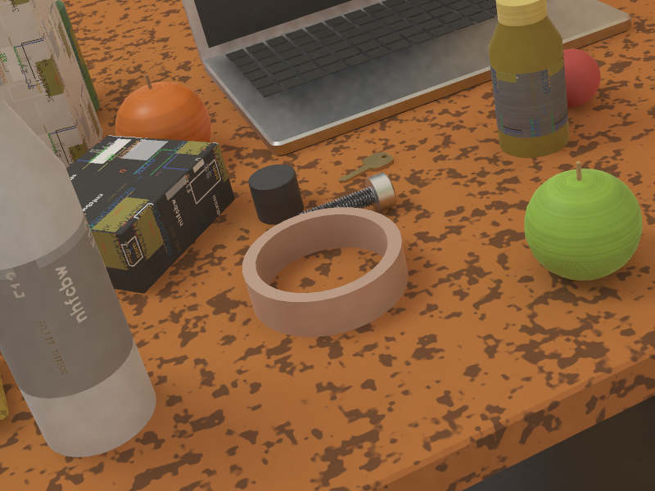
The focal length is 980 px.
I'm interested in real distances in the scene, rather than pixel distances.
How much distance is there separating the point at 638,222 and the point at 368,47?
1.209ft

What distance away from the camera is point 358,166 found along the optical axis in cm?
67.7

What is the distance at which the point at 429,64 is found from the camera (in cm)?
76.3

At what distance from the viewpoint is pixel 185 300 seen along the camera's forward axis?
22.98 inches

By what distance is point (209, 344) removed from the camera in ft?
1.783

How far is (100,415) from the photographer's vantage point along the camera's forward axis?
1.564ft

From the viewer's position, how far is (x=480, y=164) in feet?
2.118

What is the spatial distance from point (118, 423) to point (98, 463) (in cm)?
2.1

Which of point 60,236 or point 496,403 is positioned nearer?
point 60,236

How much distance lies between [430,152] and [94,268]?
11.45 inches

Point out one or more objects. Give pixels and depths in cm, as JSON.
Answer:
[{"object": "box", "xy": [148, 202], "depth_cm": 59.8}, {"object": "bolt", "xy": [372, 195], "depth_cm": 61.4}, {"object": "cylinder", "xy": [276, 193], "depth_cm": 62.1}, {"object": "bottle", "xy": [528, 80], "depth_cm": 60.9}]

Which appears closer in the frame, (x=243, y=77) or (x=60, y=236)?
(x=60, y=236)

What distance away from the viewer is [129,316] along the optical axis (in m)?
0.582

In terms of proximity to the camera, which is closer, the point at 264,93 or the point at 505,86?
the point at 505,86

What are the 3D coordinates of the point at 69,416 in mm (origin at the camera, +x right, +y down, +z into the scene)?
(-124, 82, 473)

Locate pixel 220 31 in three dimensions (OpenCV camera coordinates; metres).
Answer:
(-0.094, -0.187, 0.862)

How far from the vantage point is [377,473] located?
441 millimetres

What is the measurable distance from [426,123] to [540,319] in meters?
0.243
